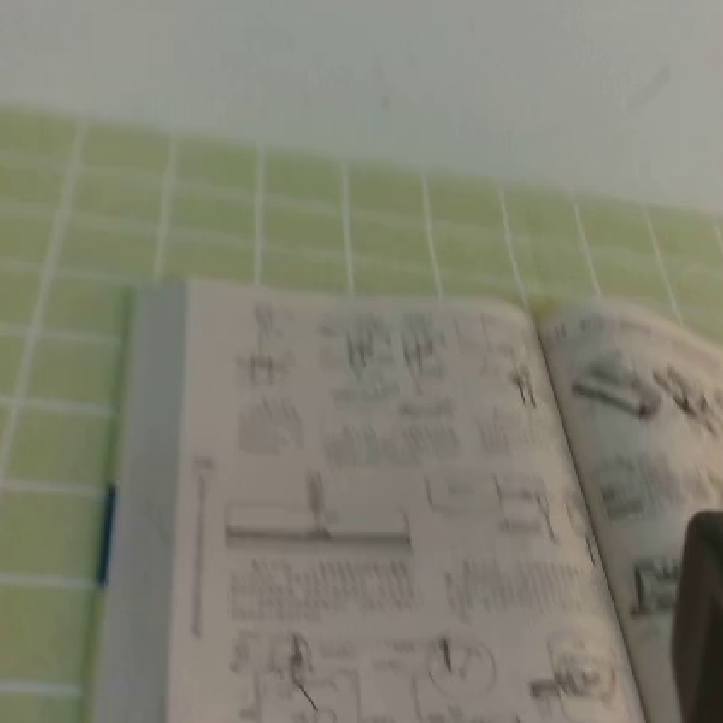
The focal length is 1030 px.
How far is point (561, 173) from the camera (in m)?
0.658
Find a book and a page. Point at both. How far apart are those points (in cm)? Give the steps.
Book: at (402, 510), depth ≈ 42.0 cm
Page: at (387, 556), depth ≈ 40.2 cm
Difference in the image plane ≈ 1.6 cm
Depth difference = 42.0 - 40.2 = 1.8 cm
Straight-line distance = sqrt(difference in the image plane^2 + depth difference^2) = sqrt(1.6^2 + 1.8^2) = 2.4 cm
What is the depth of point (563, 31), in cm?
57.2
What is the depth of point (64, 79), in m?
0.559
